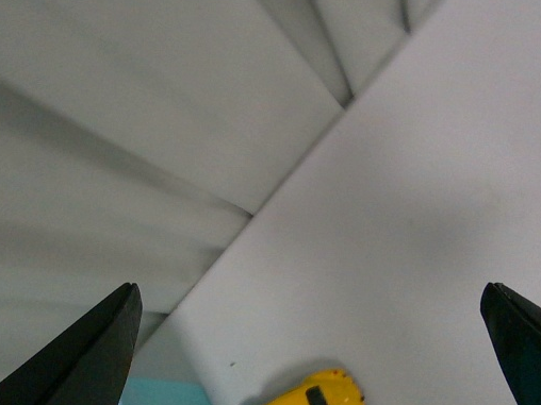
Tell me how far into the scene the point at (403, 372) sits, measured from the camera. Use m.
0.294 meters
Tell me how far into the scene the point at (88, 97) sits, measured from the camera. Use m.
0.210 meters
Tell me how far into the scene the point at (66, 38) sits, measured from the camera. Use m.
0.187 meters
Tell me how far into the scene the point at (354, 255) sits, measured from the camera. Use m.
0.338 meters
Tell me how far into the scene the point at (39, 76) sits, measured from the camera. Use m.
0.189 meters
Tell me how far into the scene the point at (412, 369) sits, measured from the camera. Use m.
0.292 meters
